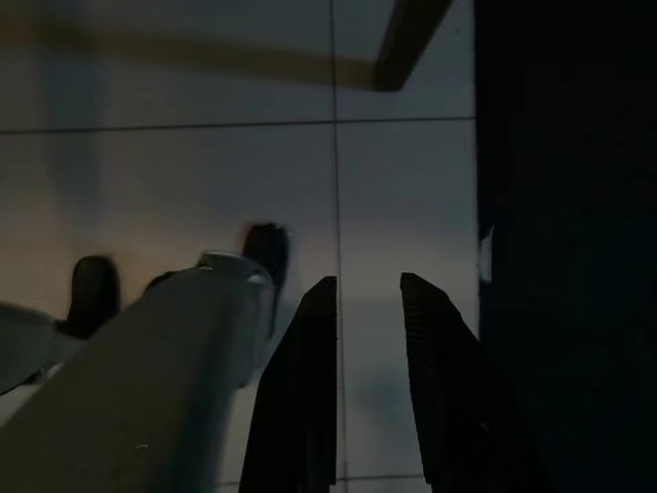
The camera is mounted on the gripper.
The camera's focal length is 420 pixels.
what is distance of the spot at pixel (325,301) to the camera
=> about 9.3cm
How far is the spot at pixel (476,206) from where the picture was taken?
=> about 63.7cm
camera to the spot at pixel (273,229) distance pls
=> about 63.0cm
